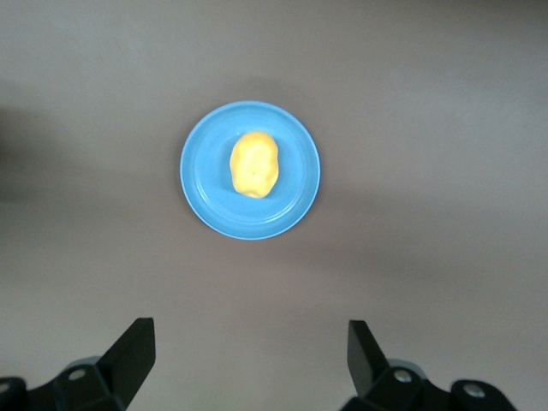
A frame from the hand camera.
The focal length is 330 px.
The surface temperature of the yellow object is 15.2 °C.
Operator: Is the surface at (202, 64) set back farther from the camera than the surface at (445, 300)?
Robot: nope
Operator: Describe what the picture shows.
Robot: A yellow, potato-like object sits on a round blue plate on a plain grey surface, with two black gripper fingers at the bottom edge.
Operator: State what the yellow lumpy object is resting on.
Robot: A blue plate
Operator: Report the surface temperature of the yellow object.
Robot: 15.2 °C
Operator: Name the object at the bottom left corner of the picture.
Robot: It is a black gripper finger.
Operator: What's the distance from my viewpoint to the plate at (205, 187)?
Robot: Somewhere near 48.9 cm.
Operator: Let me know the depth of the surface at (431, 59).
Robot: Maybe 46.8 cm.
